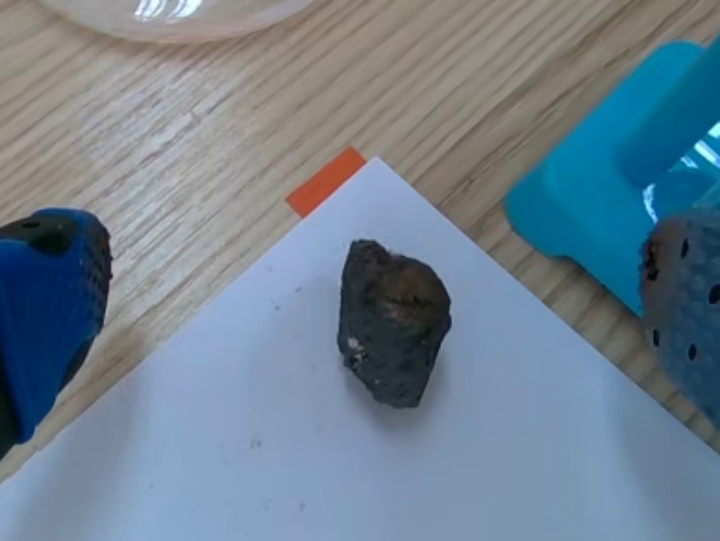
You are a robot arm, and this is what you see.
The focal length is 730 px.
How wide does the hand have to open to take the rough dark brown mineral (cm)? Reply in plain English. It measures about 1.8 cm.
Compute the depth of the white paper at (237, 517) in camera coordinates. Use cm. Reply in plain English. 12.1 cm.
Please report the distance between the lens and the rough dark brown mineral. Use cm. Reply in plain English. Around 11.7 cm.
